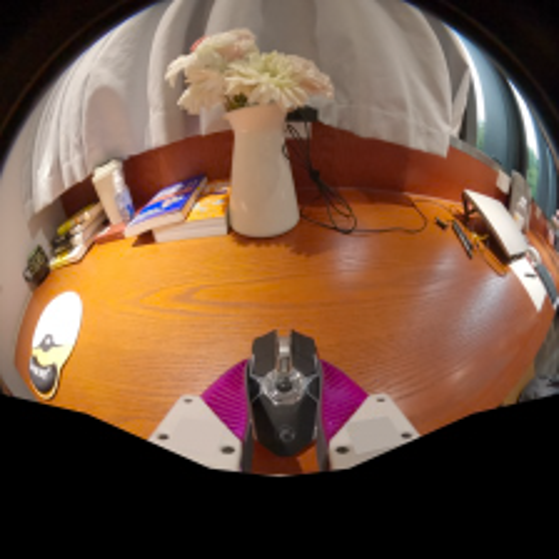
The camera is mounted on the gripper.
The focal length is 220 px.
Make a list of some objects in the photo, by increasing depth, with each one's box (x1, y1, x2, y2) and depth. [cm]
1. white vase: [225, 105, 299, 237], 33.5 cm
2. yellow book: [152, 182, 230, 242], 36.3 cm
3. blue book: [125, 175, 207, 237], 36.9 cm

